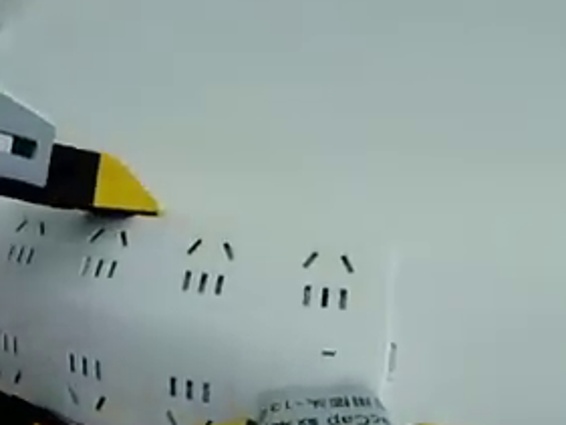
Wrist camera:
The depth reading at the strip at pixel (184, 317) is 6.0 inches.
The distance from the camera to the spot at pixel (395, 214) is 7.3 inches.
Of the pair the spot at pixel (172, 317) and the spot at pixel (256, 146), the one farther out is the spot at pixel (256, 146).
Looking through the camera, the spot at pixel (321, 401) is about 4.1 inches away.
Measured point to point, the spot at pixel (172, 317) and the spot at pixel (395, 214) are 4.1 inches apart.
